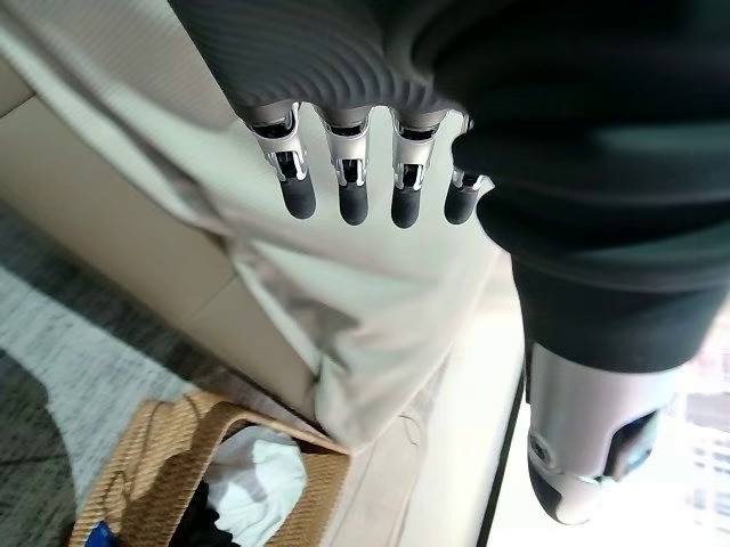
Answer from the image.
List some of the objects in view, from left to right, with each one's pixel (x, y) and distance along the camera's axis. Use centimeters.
1. beige sofa: [51, 179], 26.9 cm
2. gray rug: [76, 358], 40.5 cm
3. wicker basket: [144, 490], 39.7 cm
4. white cloth: [257, 476], 45.1 cm
5. white cloth: [373, 308], 38.1 cm

